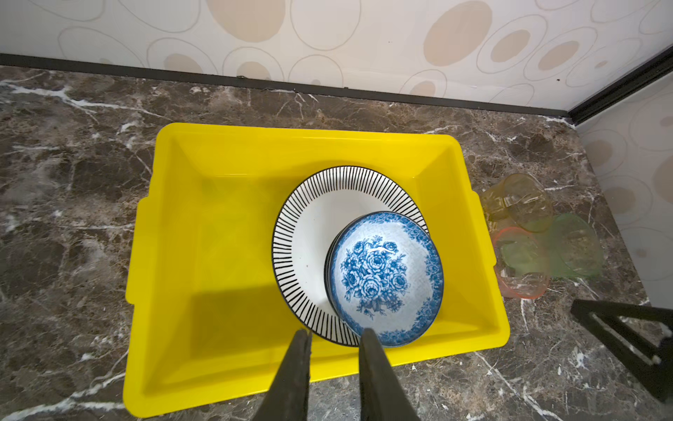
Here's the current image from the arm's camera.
Only counting the approach direction, the striped plate located at [313, 218] is forward of the fingertip plane by 209 millimetres.
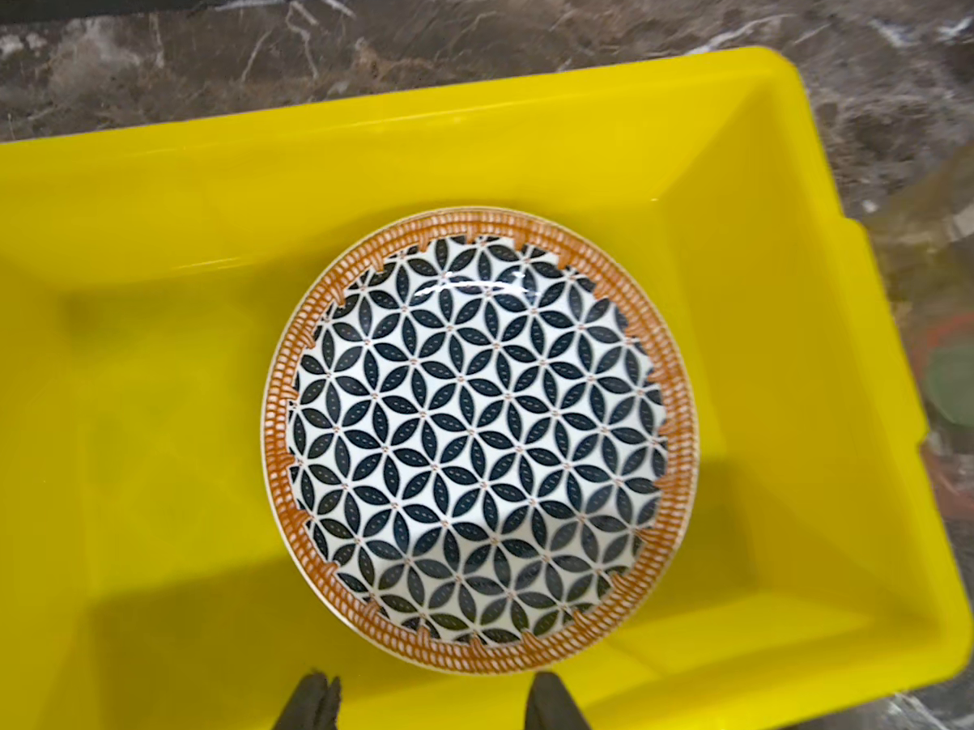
Only counting the approach direction, the yellow plastic bin located at [247, 133] is forward of the fingertip plane by 166 millimetres.
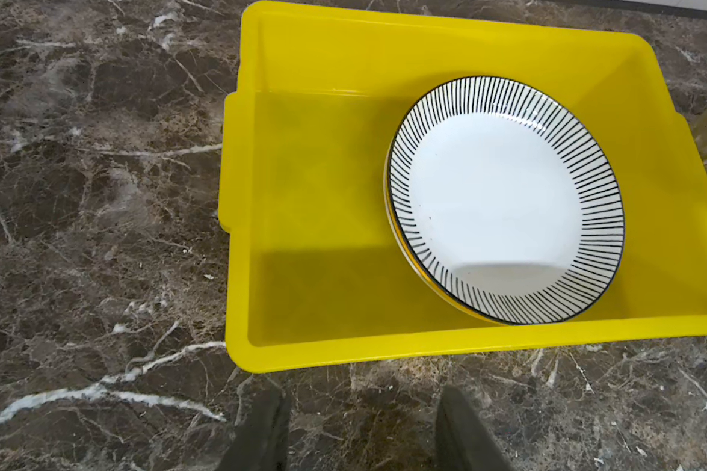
Only counting the approach direction, the yellow plastic bin located at [413, 41] is forward of the fingertip plane by 296 millimetres.
